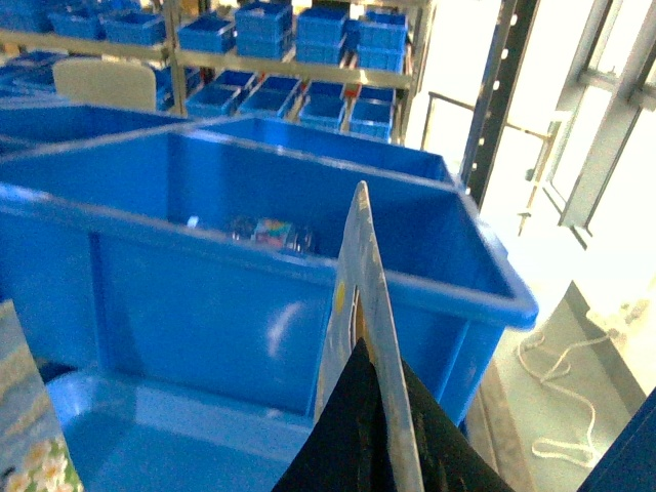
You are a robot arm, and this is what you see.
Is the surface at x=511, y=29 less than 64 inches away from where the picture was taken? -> yep
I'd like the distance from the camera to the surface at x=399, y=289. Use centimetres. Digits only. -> 28
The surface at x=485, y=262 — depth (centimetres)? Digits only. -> 38
